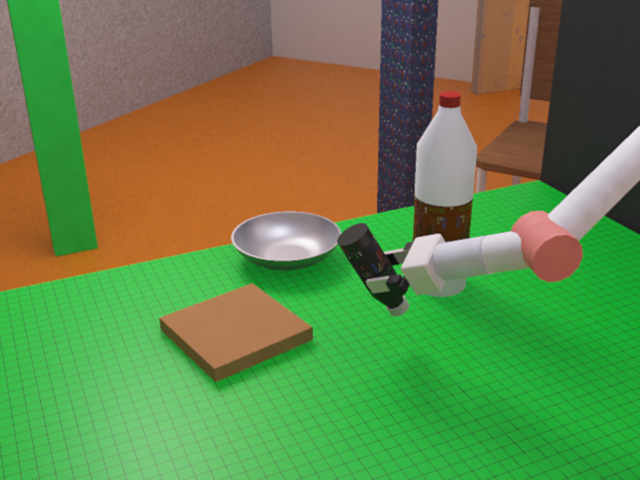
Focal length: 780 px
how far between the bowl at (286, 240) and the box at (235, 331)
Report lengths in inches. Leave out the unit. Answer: 12.6
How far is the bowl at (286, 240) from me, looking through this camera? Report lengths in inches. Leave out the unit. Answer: 54.8
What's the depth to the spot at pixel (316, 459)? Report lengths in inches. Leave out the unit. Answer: 35.7
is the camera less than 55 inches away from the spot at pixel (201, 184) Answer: No.
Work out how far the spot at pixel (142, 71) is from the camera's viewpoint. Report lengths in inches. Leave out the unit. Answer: 165.5
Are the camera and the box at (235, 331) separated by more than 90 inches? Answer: No.
